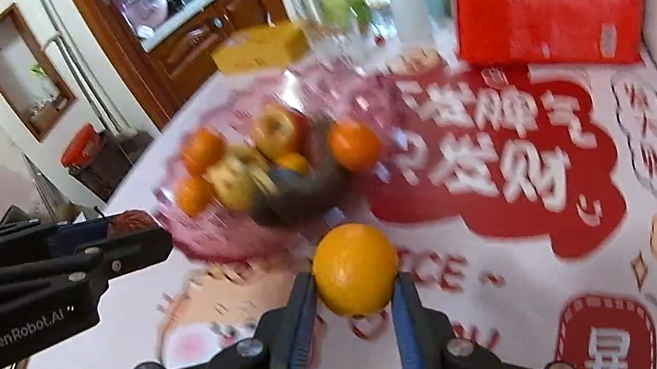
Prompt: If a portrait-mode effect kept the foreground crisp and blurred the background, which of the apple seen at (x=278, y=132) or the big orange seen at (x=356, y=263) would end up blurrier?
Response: The apple

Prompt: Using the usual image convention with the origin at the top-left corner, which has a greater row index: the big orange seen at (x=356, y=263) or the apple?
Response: The big orange

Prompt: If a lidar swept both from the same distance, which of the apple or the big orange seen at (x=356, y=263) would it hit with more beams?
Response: The apple

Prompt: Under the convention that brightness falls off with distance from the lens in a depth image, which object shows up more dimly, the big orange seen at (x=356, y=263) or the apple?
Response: The apple

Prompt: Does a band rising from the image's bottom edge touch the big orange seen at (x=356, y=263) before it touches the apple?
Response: Yes

